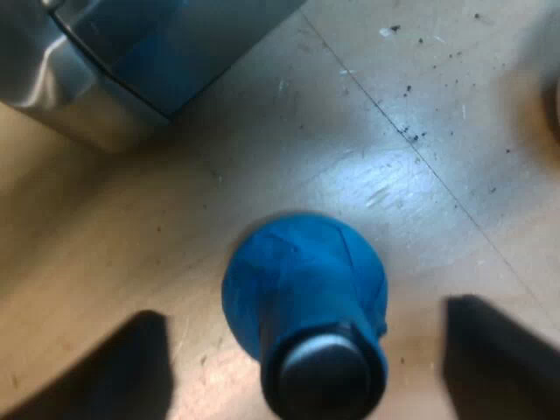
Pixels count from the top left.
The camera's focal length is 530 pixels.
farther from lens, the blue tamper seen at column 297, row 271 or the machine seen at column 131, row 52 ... the blue tamper
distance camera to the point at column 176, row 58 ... 12cm
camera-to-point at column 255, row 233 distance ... 16cm
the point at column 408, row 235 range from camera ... 17cm
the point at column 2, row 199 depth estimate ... 16cm
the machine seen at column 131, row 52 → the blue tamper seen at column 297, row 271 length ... 6cm
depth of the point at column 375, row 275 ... 15cm
